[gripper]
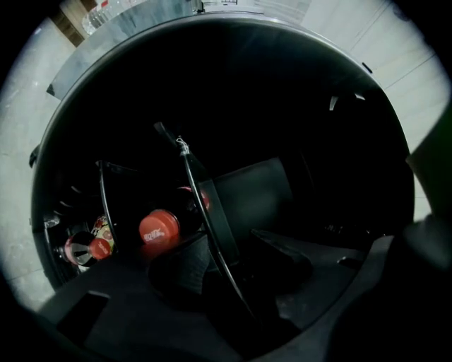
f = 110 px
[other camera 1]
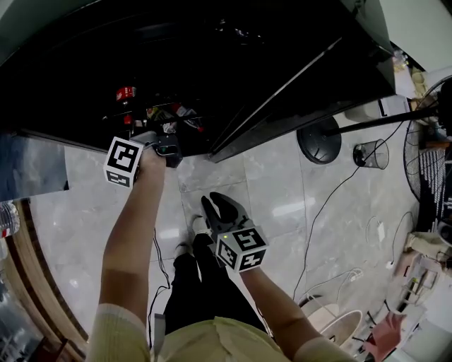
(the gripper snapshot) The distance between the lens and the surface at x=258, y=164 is 33.8 cm.
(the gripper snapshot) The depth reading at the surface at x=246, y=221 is 32.4 cm.
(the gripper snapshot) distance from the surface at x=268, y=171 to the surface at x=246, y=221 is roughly 17.8 cm
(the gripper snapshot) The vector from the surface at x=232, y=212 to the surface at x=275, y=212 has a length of 14.1 cm.
